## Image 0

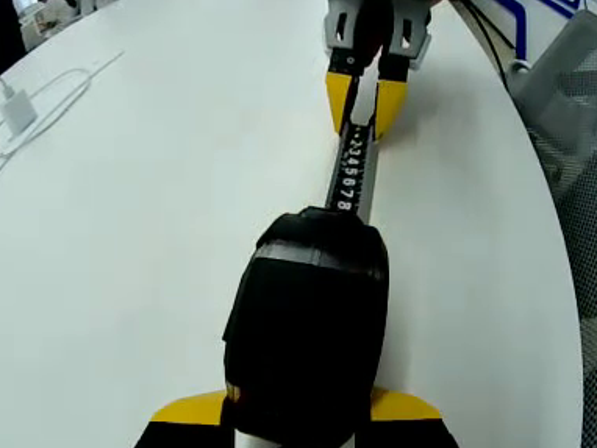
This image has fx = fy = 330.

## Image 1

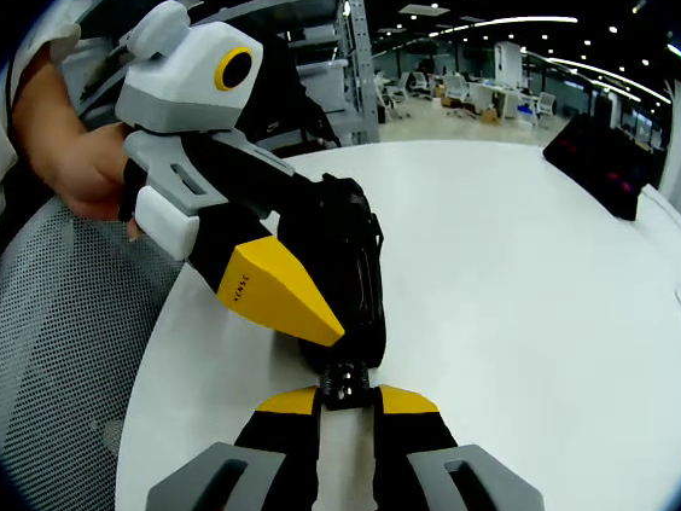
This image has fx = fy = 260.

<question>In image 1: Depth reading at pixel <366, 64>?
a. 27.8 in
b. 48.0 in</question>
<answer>a</answer>
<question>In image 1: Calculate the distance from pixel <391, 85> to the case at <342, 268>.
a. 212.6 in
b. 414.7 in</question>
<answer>a</answer>
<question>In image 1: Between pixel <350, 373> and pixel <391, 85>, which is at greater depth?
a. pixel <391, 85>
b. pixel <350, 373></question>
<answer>a</answer>
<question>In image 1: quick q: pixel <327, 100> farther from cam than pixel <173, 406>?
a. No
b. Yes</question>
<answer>b</answer>
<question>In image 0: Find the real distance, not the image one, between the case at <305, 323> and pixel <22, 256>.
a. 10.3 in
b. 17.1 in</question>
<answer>a</answer>
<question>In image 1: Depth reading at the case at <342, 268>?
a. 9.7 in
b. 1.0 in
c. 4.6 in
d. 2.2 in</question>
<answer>c</answer>
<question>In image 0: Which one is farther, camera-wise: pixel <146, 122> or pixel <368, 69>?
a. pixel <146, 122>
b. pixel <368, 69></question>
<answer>b</answer>
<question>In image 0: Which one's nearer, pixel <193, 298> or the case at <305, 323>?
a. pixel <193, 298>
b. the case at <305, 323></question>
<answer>b</answer>
